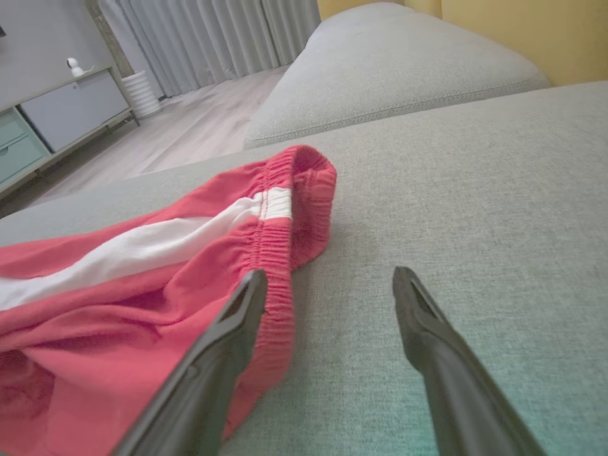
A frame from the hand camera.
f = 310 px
The low cabinet at pixel <14, 139> is at a depth of one hundred eighty-nine centimetres.
Going straight from the spot at pixel <151, 159> to the spot at pixel <143, 18> covers two hundred forty-two centimetres.
From the viewpoint of this photo, the spot at pixel <420, 218> is nineteen centimetres away.
Comparing the spot at pixel <297, 313> with the spot at pixel <208, 438>, the object at greater depth is the spot at pixel <297, 313>.
Along the camera's viewing axis, the spot at pixel <5, 125> is one hundred eighty-six centimetres out.
